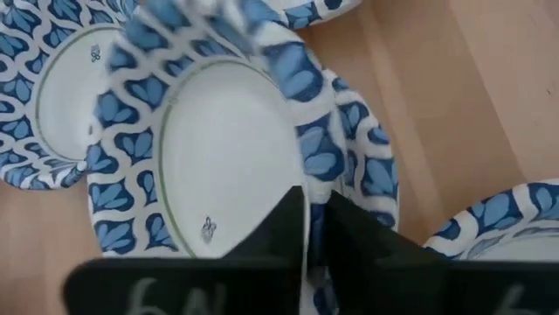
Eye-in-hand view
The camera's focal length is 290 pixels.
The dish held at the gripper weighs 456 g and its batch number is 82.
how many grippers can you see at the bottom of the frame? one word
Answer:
One
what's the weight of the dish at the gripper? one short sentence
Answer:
The dish weighs 456 g.
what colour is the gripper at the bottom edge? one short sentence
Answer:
The gripper is black.
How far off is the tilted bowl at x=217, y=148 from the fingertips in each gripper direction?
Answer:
4.4 cm left; 0.7 cm up; 5.0 cm forward.
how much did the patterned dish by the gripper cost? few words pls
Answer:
Can't tell from the photo.
